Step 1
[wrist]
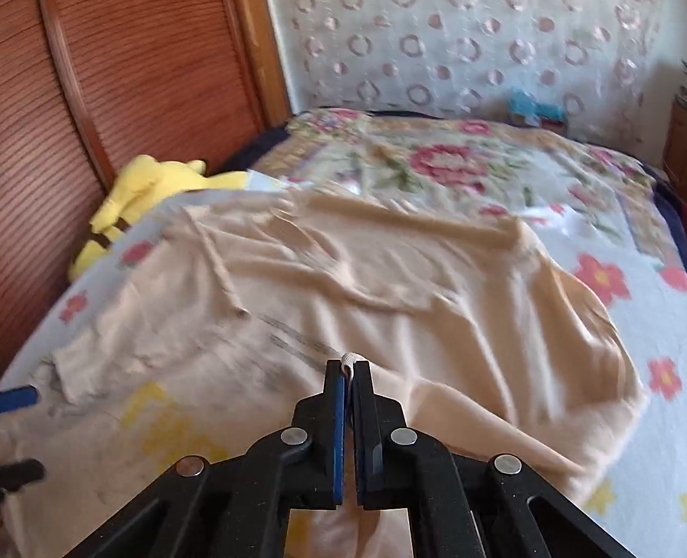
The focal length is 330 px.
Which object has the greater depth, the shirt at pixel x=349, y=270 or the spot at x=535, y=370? That would be the shirt at pixel x=349, y=270.
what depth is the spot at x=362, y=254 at About 266 mm from the camera.
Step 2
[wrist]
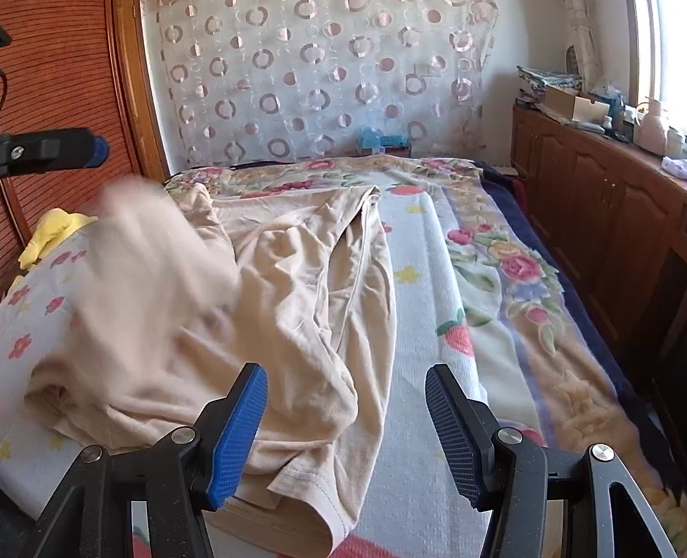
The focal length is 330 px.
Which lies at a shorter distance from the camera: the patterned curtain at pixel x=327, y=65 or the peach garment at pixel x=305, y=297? It looks like the peach garment is nearer.
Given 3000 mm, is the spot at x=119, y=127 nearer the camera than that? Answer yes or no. Yes
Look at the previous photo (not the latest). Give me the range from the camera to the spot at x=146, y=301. 273 mm, roughly.
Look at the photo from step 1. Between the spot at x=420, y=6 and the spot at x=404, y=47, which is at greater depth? The farther one is the spot at x=404, y=47.
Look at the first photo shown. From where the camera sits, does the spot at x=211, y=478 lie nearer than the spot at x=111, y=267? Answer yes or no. Yes
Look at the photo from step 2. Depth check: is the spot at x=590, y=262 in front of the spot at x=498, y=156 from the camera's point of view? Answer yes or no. Yes
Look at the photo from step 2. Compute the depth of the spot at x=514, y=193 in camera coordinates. Roughly 1129 mm.
